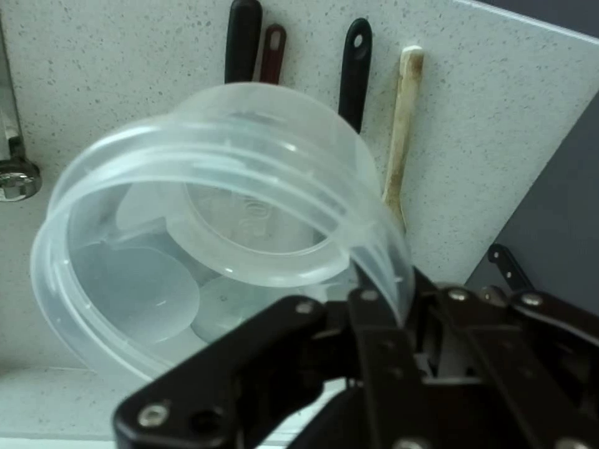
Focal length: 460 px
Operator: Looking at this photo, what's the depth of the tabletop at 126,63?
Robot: around 17.0 in
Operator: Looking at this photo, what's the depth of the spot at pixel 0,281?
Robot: around 22.7 in
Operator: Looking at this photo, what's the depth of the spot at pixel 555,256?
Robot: around 20.9 in
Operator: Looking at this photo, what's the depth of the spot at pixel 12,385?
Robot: around 25.6 in
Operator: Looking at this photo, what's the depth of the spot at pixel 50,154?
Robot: around 18.8 in
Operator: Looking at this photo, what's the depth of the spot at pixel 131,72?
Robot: around 17.2 in
